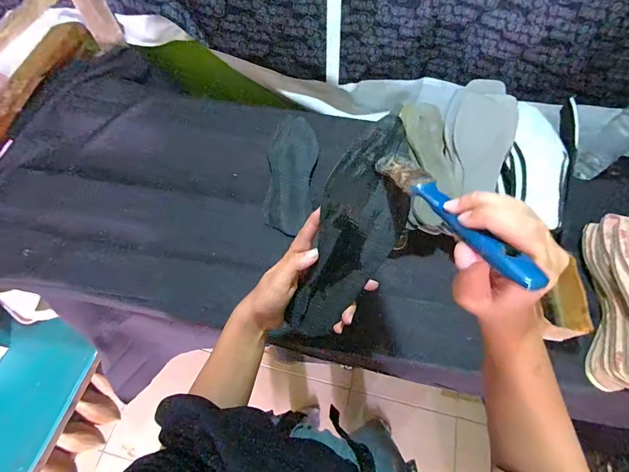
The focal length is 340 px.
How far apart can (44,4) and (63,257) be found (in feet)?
1.561

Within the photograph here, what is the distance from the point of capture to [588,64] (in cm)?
72.2

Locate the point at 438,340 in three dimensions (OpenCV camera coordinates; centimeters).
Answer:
(27.8, 23.4, 75.6)

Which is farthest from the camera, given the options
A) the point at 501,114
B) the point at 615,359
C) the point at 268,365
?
the point at 268,365

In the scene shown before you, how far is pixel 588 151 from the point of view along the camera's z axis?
0.639 meters

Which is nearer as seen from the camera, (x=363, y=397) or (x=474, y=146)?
(x=474, y=146)

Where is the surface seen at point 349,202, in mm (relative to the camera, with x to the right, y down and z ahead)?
(32, -30, 304)

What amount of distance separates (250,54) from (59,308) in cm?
70.5

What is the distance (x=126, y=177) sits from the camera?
0.754 m

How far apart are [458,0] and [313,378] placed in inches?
48.84

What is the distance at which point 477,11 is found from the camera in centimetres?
68.9

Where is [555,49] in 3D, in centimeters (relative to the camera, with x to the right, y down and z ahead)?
(50.3, -38.8, 70.2)

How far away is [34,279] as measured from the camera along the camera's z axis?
25.90 inches

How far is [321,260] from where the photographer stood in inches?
13.19

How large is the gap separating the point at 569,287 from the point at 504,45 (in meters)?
0.531

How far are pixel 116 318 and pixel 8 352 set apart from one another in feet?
0.835

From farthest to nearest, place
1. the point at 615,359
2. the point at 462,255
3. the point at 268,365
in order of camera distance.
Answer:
1. the point at 268,365
2. the point at 615,359
3. the point at 462,255

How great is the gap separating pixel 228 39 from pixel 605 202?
0.933 metres

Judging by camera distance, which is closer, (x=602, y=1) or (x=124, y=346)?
(x=602, y=1)

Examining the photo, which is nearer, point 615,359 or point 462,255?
point 462,255

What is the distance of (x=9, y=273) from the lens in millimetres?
622

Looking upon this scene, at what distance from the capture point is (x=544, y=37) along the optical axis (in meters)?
0.681

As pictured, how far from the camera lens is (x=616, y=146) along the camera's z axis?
0.587m
